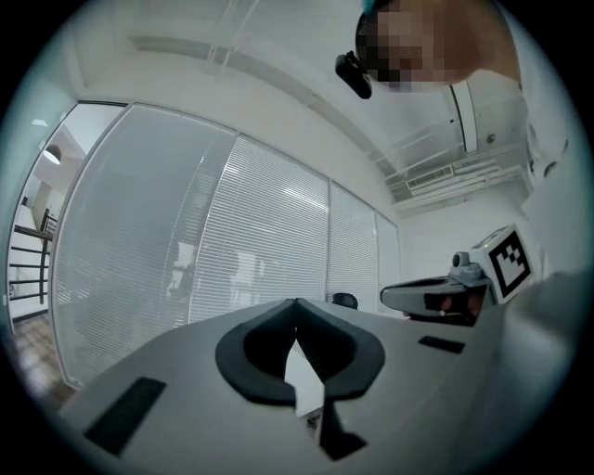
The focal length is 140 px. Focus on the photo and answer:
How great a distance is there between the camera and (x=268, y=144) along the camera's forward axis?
116.0 cm

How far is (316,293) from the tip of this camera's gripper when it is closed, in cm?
117.0

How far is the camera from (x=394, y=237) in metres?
2.456

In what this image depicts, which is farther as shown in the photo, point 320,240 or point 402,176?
point 402,176

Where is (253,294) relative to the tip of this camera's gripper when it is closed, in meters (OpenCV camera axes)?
(-0.303, 0.350, 0.784)

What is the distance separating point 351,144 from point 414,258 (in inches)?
103.95

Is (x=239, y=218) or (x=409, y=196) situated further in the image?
(x=409, y=196)

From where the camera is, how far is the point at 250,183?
1.021 metres

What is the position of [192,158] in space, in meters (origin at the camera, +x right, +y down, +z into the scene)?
(-0.748, -0.558, 0.791)

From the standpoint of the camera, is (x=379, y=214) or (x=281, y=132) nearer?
(x=281, y=132)

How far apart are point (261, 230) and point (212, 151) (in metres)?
0.729

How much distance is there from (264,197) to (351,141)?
2.184m

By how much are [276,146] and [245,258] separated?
1069 mm

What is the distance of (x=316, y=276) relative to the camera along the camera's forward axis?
121.4 centimetres

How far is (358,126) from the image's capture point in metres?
1.840

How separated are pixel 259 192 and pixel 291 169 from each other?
0.452 meters

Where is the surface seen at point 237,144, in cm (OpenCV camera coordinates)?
(-50.2, -77.2, 100.3)

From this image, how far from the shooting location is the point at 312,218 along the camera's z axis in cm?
130.4

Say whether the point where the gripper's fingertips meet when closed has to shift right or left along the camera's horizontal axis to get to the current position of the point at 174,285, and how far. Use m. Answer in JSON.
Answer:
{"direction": "left", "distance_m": 0.712}

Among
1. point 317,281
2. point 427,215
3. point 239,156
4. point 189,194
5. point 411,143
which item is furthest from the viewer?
point 427,215

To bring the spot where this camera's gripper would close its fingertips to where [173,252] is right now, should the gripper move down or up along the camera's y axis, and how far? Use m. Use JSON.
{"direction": "down", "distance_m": 0.047}

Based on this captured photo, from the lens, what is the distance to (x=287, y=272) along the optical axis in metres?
1.064

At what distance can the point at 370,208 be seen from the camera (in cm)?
203.7

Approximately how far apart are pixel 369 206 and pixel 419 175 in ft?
5.376

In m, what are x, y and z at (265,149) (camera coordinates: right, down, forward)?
(-0.284, -0.790, 1.151)

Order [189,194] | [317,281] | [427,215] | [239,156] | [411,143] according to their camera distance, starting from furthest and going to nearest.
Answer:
[427,215] → [411,143] → [317,281] → [239,156] → [189,194]

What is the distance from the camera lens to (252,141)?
1.088 meters
